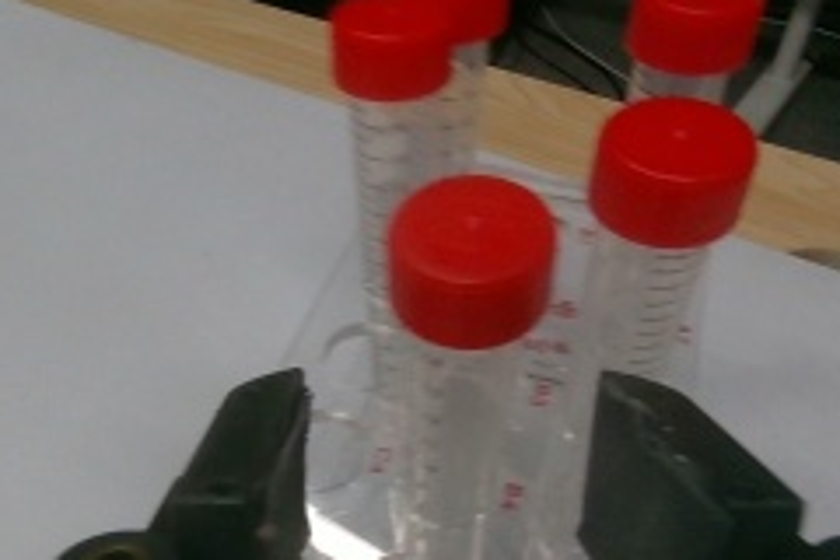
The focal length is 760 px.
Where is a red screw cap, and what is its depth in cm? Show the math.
Location: (393, 26)
Edges: (334, 47), (449, 47)
Size in the image = 449 - 334 = 115 px
Actual size: about 1.9 cm
Depth = focal length * actual size / size in the image = 760 * 1.9 / 115 = 12.6 cm
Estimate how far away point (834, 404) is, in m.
0.23
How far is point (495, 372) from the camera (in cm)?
8.2
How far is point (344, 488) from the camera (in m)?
0.21
